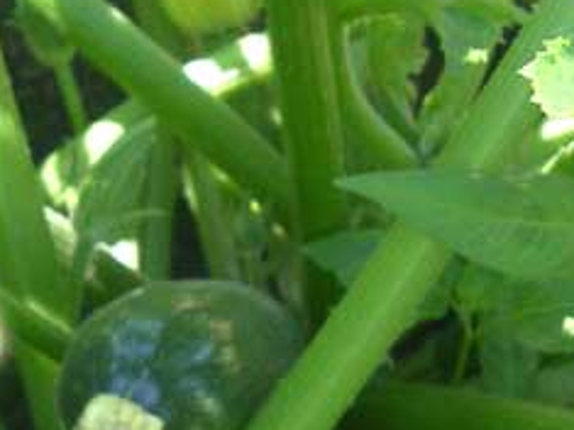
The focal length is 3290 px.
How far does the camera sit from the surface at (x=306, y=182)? 126cm
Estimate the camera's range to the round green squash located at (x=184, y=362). 120cm
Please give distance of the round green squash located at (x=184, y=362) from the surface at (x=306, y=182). 10cm
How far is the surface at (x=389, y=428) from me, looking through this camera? 127cm
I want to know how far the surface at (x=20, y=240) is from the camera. 123cm
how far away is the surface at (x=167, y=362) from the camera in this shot 119cm
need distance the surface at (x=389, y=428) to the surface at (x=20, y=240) 16cm
